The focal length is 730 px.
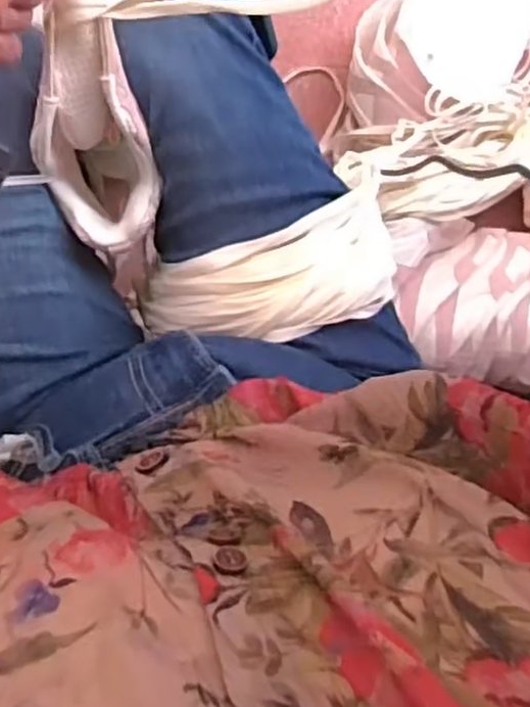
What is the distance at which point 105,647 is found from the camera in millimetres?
208

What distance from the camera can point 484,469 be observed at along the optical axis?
0.294m

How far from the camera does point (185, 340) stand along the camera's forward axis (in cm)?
40.9

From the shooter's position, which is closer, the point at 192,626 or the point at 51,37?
the point at 192,626

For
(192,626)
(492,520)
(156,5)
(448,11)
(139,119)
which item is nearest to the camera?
(192,626)

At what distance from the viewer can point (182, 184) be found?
469 millimetres

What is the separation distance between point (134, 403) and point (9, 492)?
11.3cm

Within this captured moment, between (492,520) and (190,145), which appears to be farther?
(190,145)

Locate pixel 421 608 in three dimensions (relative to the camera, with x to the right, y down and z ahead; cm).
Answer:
(4.6, 7.4, 22.4)

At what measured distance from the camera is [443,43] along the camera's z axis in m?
0.819

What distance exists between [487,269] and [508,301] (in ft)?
0.152

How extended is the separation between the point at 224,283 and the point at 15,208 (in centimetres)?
13.7

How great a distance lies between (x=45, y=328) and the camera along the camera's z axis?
0.468m

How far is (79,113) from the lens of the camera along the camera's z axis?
0.420 m

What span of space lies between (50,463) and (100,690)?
203 mm

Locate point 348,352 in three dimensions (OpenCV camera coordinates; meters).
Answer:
(0.055, -0.002, 0.478)

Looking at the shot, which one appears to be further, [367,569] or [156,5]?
[156,5]

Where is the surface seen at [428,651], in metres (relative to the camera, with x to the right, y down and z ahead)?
(0.046, 0.083, 0.214)

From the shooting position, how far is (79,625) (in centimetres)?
21.4

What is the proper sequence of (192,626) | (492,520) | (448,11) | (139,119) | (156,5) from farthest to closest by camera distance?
(448,11) → (139,119) → (156,5) → (492,520) → (192,626)

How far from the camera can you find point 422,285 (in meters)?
0.867

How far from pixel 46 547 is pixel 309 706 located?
0.096 metres

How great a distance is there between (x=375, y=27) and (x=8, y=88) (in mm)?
503
